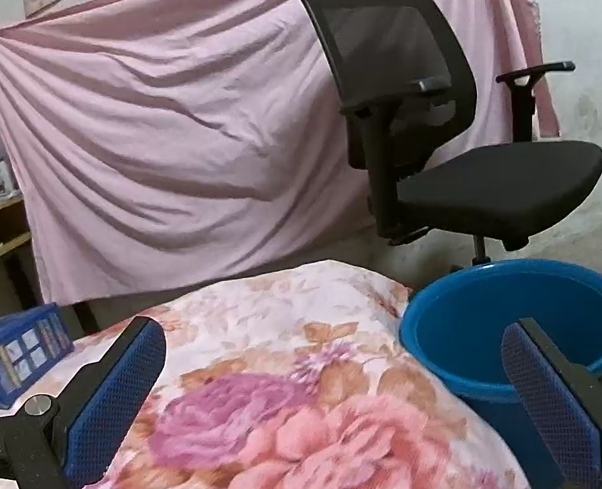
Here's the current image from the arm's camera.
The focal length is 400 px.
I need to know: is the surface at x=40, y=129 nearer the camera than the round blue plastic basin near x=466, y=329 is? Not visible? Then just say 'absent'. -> no
